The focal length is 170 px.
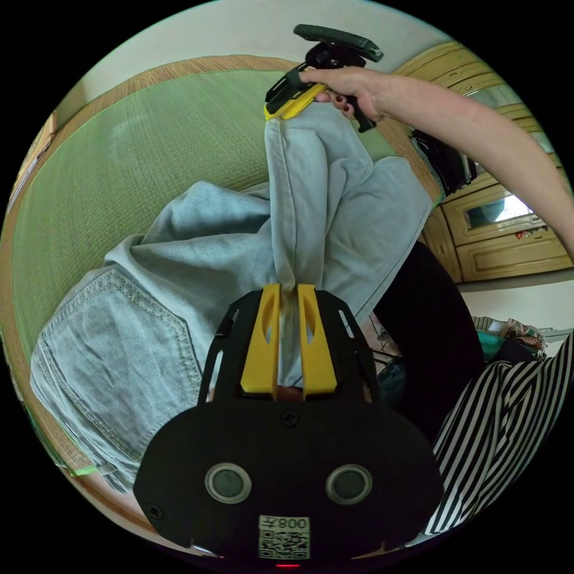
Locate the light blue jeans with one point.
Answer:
(197,263)

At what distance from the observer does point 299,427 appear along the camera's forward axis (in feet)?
0.147

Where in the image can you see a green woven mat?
[119,179]

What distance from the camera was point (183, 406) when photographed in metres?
0.173
